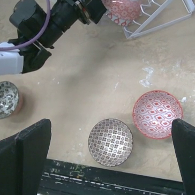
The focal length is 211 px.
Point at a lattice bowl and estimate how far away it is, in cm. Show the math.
Pixel: (110, 142)
Edges: (110, 118), (110, 166)
Apparent span = 166 - 118 = 48 px
Physical span ≈ 11.6 cm
Depth = focal length · physical span / apparent span = 211 · 11.6 / 48 = 51.0 cm
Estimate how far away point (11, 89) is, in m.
0.65
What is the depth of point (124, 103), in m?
0.59
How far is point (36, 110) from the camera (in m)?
0.66
